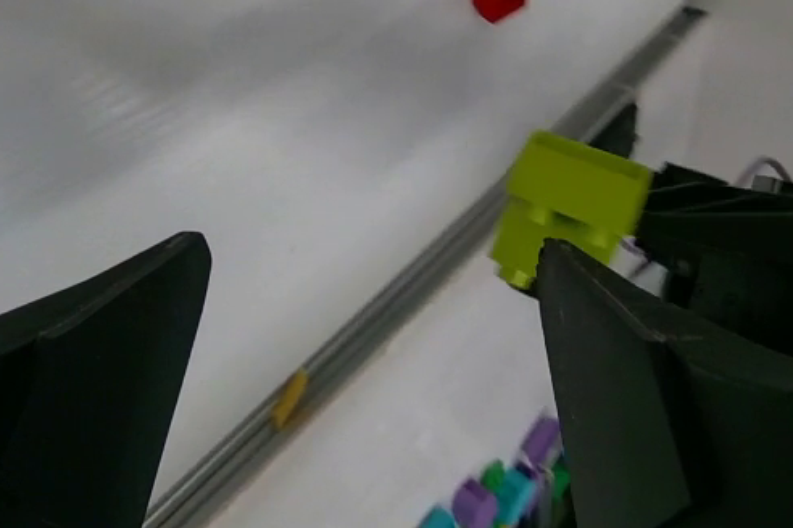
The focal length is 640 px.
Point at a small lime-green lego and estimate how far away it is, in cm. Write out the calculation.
Pixel: (577, 193)
Edges: (508, 202), (620, 239)
Apparent span = sqrt((620 - 508)**2 + (239 - 202)**2) = 118 px
Actual span ~ 2.9 cm
Depth = focal length * actual span / apparent span = 640 * 2.9 / 118 = 15.7 cm
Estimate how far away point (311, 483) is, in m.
0.445
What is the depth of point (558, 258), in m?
0.128
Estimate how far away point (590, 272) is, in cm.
11.4
